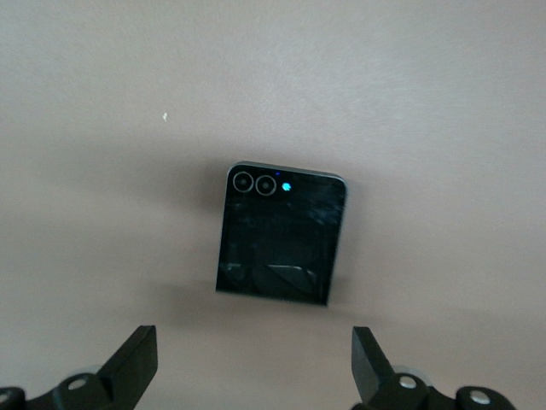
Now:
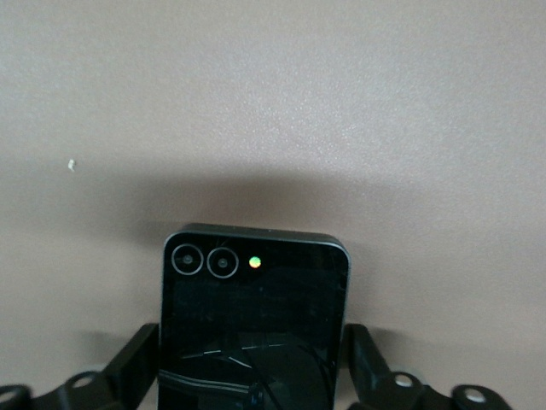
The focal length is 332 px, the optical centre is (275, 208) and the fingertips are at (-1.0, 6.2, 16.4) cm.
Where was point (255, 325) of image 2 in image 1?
[283, 229]
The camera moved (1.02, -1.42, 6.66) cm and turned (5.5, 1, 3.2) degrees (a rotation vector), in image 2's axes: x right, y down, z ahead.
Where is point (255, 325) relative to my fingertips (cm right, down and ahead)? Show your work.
Match in image 1: (283, 229)
Lens distortion: small
Corrected for the turn = (283, 229) rotated by (-5.5, -1, -3.2) degrees = (279, 261)
Parallax in y = 261 − 325 = -64 px
Pixels from centre = 261 − 208 = 53 px
Depth = (focal length × move down − pixels from centre × move ahead) / parallax = (332 × (-1.42) − 53 × 6.66) / (-64) = (-471.44 − 352.98) / (-64) = -824.42 / (-64) = 12.9 cm
Right of the camera = (x − centre x) × depth / focal length = (255 − 275) × 12.9 / 332 = -0.8 cm
Down from the camera = (y − centre y) × depth / focal length = (325 − 208) × 12.9 / 332 = 4.5 cm
From the fingertips = (right, down, depth) − fingertips = (-0.8, 4.5, 12.9) − (-1.0, 6.2, 16.4) = (0.2, -1.7, -3.5) cm
Between the fingers? no
